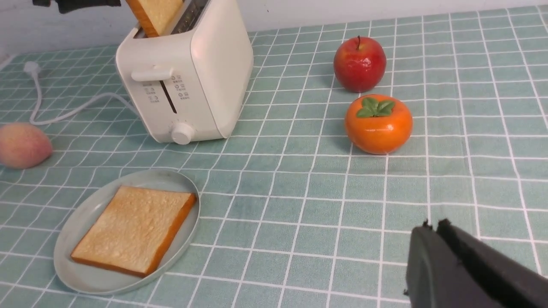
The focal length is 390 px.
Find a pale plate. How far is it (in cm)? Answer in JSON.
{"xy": [92, 280], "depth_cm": 44.8}
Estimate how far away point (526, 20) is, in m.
0.671
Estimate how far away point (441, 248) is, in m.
0.096
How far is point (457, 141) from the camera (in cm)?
50.0
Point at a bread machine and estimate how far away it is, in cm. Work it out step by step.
Position in the image: (183, 69)
Opposite edges: (172, 21), (211, 139)
Size in pixels = sqrt((211 - 172)**2 + (139 - 21)**2) = 124 px
Physical size ~ 17.2 cm
Distance = focal length * physical size / size in pixels = 390 * 17.2 / 124 = 54.1 cm
